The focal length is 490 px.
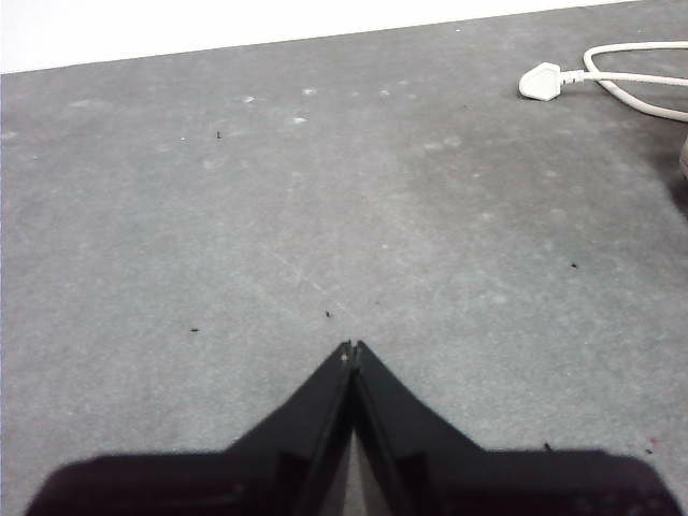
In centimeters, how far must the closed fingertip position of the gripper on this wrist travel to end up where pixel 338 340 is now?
13.6

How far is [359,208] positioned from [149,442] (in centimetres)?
20.2

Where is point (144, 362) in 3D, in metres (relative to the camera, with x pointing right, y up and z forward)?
(-0.109, -0.055, 0.257)

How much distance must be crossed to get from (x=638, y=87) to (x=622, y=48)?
0.394ft

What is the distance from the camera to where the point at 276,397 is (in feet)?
0.769

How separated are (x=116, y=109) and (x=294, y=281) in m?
0.361

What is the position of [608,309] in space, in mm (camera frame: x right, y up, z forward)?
(137, -27, 262)

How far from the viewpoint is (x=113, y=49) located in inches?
25.78

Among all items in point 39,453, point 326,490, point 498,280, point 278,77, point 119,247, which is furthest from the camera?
point 278,77

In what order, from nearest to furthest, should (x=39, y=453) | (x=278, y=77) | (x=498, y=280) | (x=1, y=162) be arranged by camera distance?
(x=39, y=453), (x=498, y=280), (x=1, y=162), (x=278, y=77)

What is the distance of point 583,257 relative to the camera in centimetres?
29.5

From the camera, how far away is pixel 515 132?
42.4 cm

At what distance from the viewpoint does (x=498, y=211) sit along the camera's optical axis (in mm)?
338

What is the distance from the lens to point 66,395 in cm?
24.5

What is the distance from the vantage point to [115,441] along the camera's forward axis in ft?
0.731

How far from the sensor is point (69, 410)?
0.238m

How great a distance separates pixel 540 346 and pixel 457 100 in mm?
314

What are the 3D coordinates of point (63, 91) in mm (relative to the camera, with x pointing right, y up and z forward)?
(-339, 197, 578)

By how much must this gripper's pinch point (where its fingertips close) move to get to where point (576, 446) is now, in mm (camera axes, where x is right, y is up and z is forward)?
(93, -49, 82)

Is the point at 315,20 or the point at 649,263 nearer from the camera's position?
the point at 649,263

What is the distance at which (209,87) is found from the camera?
558 mm

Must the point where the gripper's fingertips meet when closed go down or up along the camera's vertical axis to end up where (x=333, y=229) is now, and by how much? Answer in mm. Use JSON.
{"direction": "up", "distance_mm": 50}

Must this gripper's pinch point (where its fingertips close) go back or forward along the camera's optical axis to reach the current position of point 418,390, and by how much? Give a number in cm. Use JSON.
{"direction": "forward", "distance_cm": 10.8}

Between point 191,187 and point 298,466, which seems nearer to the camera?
point 298,466

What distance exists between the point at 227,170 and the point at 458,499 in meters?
0.387

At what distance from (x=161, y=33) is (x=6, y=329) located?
0.507 meters

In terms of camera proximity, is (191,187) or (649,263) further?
(191,187)
